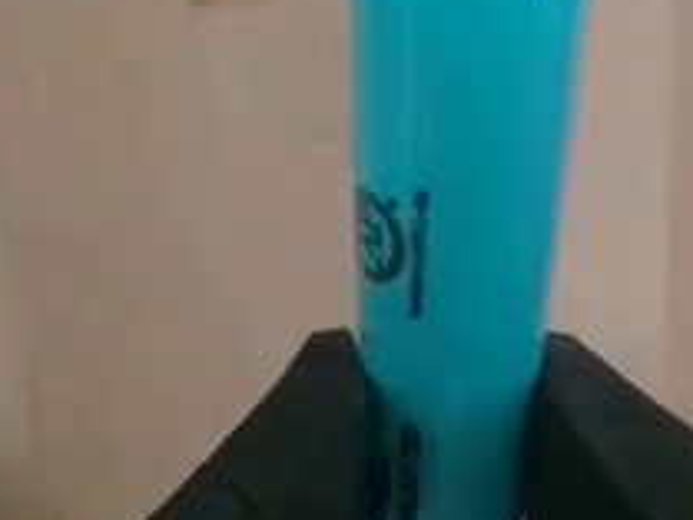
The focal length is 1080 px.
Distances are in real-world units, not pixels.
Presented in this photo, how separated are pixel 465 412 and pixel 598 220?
5.72 inches

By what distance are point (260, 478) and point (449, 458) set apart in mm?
25

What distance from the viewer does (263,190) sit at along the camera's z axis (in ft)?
0.727

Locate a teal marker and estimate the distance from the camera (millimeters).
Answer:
(465, 134), 81 millimeters

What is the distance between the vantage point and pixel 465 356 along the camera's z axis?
90mm

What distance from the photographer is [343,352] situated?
0.099m

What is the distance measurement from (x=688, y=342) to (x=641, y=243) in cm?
2.7

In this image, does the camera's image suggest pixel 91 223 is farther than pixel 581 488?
Yes

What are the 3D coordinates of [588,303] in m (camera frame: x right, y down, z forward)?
(0.053, 0.009, 0.236)

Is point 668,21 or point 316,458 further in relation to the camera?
point 668,21

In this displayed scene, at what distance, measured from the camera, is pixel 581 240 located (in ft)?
0.756

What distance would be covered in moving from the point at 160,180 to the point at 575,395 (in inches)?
5.69

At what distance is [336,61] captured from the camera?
0.213 m

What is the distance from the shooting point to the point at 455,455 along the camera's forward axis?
94 mm

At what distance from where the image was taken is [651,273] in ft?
0.769

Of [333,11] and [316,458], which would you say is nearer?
[316,458]

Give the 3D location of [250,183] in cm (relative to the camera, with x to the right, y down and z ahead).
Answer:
(-2.0, -1.6, 22.1)

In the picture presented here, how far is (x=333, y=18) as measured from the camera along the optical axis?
0.209m
